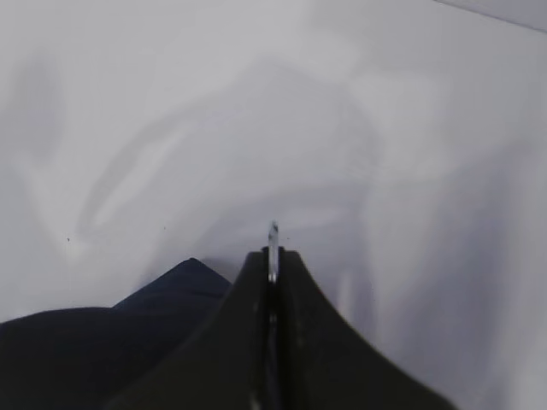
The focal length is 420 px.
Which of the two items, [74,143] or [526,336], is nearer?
[526,336]

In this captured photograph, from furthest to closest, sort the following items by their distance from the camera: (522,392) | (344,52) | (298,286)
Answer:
(344,52) > (522,392) > (298,286)

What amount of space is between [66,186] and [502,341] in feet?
1.09

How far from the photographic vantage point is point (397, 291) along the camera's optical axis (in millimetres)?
286

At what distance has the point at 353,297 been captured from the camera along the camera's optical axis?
289 mm

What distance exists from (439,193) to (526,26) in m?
0.14

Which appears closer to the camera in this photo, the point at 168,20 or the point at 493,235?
the point at 493,235

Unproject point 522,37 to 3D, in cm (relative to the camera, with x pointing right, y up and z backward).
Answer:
(17.9, 11.0, -30.6)

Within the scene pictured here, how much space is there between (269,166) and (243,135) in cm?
3.3

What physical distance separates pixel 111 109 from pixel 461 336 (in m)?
0.31

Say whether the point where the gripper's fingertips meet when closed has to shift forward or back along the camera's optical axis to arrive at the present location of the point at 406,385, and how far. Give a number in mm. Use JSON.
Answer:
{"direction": "back", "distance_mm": 60}

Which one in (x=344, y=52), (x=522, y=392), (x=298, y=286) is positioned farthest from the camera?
(x=344, y=52)

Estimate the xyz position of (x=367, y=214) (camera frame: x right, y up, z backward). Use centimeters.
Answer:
(6.6, -1.8, -29.9)

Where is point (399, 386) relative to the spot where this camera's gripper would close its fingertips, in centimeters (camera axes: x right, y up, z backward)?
(1.9, -0.3, 6.0)

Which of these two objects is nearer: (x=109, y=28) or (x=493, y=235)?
(x=493, y=235)

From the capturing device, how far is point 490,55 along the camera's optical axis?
307mm

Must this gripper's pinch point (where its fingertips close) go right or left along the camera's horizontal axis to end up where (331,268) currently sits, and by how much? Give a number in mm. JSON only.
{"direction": "right", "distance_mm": 40}

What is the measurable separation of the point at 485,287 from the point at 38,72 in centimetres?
38.8

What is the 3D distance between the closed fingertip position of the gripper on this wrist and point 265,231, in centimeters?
18.7

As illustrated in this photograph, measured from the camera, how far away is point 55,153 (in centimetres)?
34.4

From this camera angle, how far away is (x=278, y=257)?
0.367ft

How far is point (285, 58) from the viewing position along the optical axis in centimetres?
33.1

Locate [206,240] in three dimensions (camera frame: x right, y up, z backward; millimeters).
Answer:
(-51, -38, -312)

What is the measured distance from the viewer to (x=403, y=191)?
0.978ft

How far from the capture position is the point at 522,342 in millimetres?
269

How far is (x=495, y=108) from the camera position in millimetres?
300

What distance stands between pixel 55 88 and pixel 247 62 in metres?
0.17
